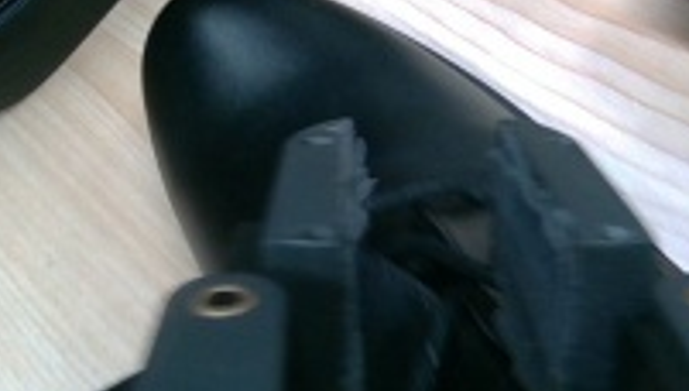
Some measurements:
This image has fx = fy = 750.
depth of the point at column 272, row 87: 0.190 m.
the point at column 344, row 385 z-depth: 0.081 m.
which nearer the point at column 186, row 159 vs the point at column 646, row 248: The point at column 646, row 248.
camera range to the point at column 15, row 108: 0.285 m.
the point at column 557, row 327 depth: 0.078 m.
